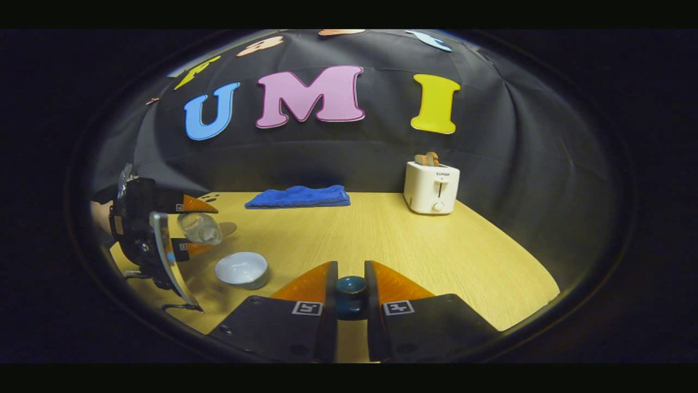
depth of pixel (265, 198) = 60.1 centimetres
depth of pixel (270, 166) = 63.3 centimetres
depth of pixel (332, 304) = 7.7 centimetres
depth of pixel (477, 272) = 22.4 centimetres
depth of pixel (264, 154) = 60.5 centimetres
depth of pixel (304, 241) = 37.1 centimetres
